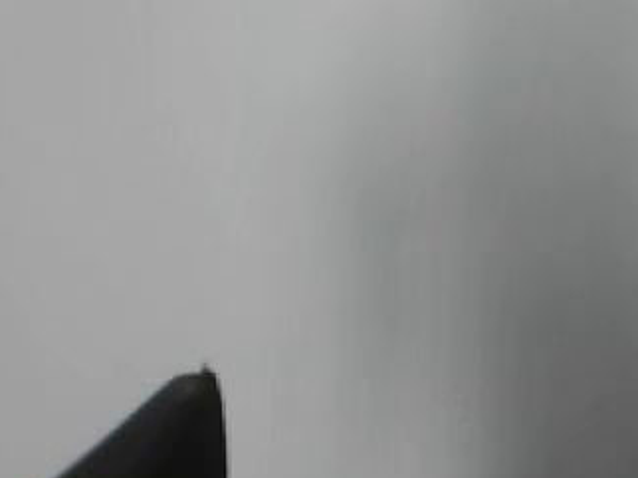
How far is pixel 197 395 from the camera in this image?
0.11 m

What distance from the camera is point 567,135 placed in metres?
0.26

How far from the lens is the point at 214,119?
0.27 meters

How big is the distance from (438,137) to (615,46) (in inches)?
2.07

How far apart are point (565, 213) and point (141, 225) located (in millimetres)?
118

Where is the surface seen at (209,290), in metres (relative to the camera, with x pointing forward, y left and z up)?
(0.282, 0.031, -0.014)

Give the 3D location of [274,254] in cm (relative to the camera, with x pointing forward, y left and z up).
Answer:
(27.6, 1.2, -0.4)

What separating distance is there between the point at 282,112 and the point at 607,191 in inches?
3.58

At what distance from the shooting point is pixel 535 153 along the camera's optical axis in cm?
25.7

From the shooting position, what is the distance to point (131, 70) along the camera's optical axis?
0.884ft

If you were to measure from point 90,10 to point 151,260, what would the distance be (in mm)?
70

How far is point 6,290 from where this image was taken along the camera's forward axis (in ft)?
0.95

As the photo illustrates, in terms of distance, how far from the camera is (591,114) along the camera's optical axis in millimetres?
252

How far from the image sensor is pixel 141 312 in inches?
11.27

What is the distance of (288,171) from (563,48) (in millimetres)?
82

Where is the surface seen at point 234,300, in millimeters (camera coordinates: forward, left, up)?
(281, 24, -17)

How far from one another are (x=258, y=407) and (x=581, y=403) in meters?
0.09

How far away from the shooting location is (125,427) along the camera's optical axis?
0.11m
